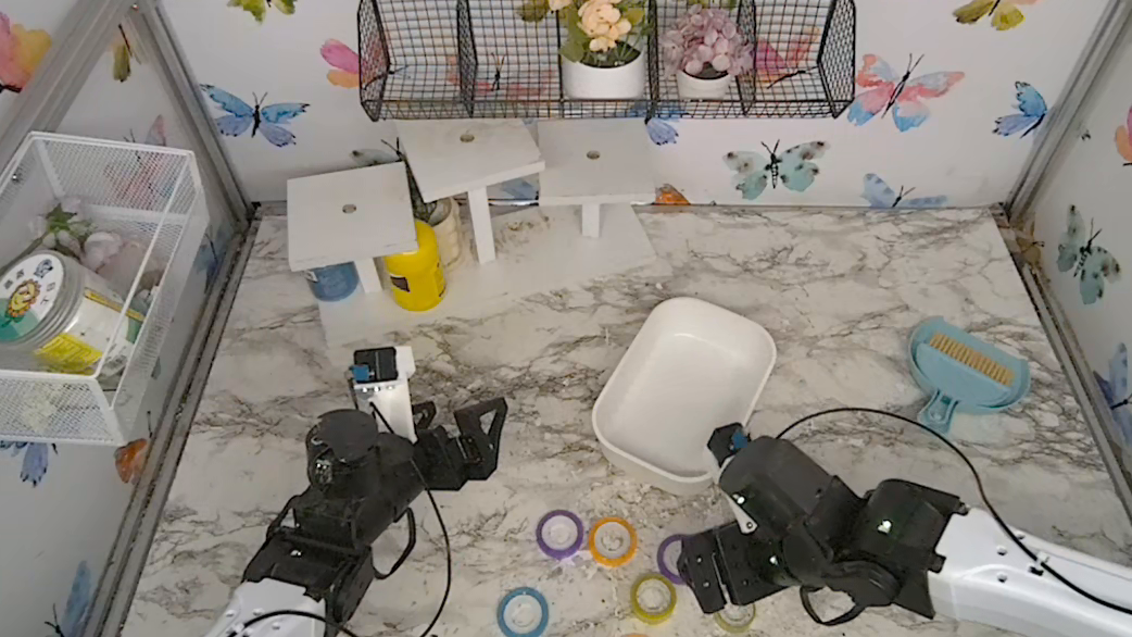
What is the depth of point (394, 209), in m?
1.023
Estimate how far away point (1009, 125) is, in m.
1.166
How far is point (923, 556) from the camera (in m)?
0.540
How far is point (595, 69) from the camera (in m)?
0.929
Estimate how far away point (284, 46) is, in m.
1.056
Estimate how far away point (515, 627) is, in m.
0.853
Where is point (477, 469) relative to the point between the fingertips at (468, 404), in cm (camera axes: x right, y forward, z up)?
2.1, -8.7, -4.7
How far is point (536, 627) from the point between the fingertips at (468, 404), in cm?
24.2
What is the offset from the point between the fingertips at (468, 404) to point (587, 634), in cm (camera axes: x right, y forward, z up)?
12.2, 0.5, -23.9
